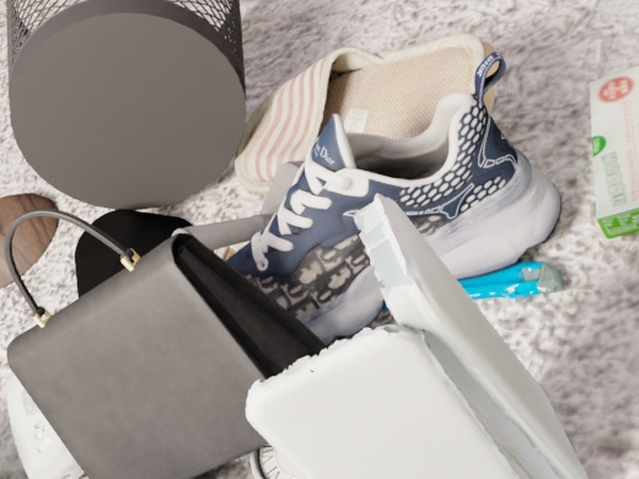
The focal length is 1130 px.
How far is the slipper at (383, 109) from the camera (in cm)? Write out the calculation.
Opposite edges: (242, 146), (491, 49)
Physical size parallel to the image plane: about 20.0 cm
Apparent size = sqrt((491 - 242)^2 + (146 - 49)^2) = 267 px
Depth = focal length * physical size / apparent size = 1130 * 20.0 / 267 = 84.6 cm
